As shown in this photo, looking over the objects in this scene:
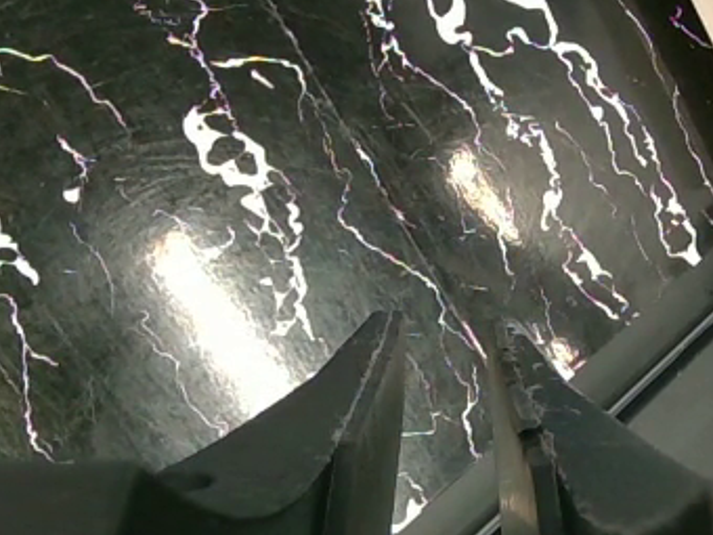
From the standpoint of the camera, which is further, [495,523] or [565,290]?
[565,290]

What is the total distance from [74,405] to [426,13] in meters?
0.231

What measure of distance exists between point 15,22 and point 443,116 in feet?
0.604

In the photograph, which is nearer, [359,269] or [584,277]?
[359,269]

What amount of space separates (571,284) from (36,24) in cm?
26.7

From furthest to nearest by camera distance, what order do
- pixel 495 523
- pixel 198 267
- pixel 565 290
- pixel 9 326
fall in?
pixel 565 290, pixel 198 267, pixel 9 326, pixel 495 523

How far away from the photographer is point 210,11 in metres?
0.351

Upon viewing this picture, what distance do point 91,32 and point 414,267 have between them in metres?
0.168

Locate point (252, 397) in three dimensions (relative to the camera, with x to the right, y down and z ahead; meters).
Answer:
(-0.042, 0.054, 0.353)

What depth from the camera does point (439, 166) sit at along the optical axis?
0.386 meters

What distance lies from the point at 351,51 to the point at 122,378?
17.1 centimetres

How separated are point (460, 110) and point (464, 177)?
3.3 centimetres

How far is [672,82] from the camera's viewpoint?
1.430 ft

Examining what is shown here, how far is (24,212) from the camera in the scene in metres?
0.326

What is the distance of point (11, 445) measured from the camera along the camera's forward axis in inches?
12.71

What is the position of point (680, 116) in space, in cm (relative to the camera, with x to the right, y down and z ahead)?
(18.2, -8.5, 43.7)

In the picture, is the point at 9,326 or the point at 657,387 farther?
the point at 657,387

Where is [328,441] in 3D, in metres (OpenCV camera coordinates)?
(-0.003, 0.018, 0.086)

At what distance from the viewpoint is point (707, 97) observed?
445mm

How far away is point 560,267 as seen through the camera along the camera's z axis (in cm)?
40.7

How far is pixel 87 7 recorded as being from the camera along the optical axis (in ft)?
1.099

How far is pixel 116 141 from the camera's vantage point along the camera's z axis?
0.337 m

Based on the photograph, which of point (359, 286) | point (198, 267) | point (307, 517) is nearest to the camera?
point (307, 517)
